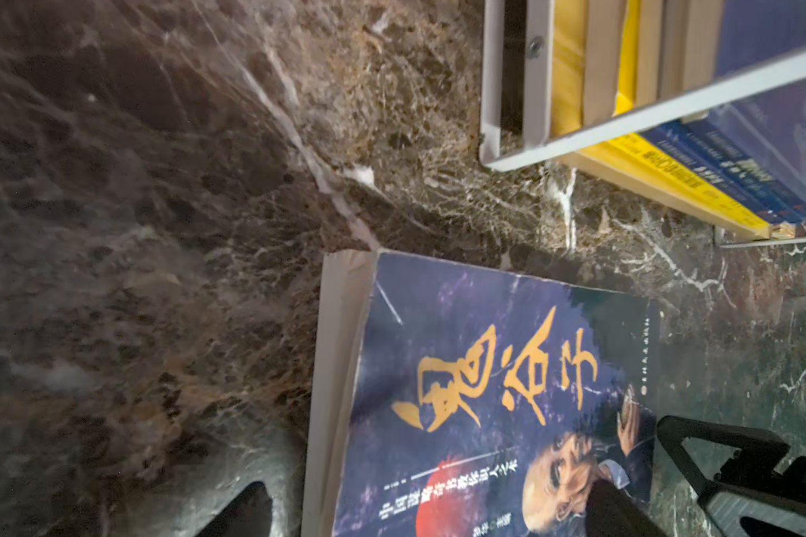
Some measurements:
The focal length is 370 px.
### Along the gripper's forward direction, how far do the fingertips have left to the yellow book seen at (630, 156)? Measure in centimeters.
about 11.4 centimeters

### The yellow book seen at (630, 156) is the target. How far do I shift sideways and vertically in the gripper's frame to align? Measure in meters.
right by 0.096 meters, up by 0.061 meters

